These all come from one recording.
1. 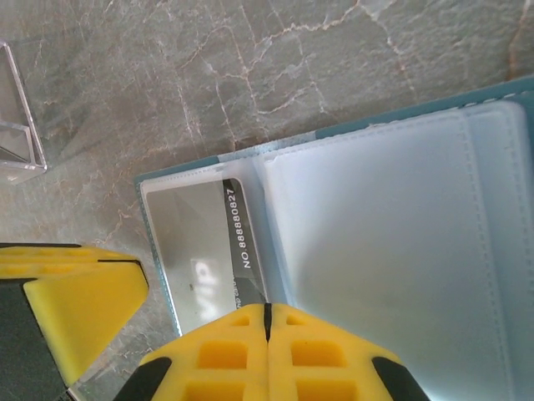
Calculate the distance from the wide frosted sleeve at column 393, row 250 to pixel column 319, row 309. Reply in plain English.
Somewhere around 1.3 inches.
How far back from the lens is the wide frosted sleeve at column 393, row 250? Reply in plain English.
That's 3.1 inches.
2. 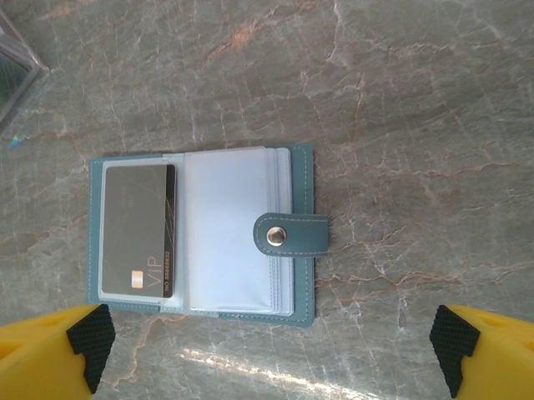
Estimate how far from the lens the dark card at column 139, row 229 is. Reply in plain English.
The camera is 8.4 inches from the dark card at column 139, row 229.
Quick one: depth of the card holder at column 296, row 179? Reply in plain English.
Depth: 7.4 inches.
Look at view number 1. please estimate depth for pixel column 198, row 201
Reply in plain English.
Depth: 4.6 inches.
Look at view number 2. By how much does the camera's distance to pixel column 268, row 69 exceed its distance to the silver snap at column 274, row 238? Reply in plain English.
Roughly 1.6 inches farther from the camera.
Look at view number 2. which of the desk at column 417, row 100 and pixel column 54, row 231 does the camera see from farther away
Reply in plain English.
Probably pixel column 54, row 231.
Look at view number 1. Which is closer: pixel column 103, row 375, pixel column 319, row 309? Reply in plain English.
Pixel column 319, row 309 is closer to the camera.
